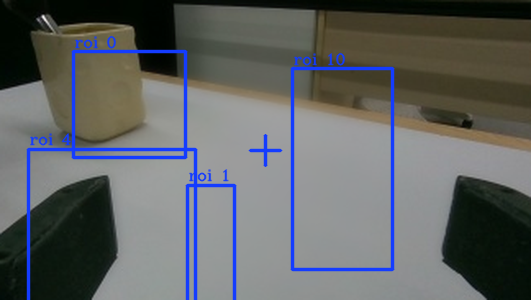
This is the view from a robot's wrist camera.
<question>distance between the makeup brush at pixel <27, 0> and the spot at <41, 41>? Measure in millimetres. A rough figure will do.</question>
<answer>Approximately 40 mm.</answer>
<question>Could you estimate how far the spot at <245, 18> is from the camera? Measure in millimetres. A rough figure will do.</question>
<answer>Approximately 1589 mm.</answer>
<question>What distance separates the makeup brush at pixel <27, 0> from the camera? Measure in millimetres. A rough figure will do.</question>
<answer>Approximately 331 mm.</answer>
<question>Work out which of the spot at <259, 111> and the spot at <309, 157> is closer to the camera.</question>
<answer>The spot at <309, 157>.</answer>
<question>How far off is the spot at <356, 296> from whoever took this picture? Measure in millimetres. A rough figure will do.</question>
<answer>Approximately 194 mm.</answer>
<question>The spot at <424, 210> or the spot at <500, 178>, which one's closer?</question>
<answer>The spot at <424, 210>.</answer>
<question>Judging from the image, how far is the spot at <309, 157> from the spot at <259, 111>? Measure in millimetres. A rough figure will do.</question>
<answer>Approximately 142 mm.</answer>
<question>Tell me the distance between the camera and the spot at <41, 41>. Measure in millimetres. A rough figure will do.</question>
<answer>Approximately 334 mm.</answer>
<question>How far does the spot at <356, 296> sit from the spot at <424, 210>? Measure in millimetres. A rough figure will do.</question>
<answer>Approximately 108 mm.</answer>
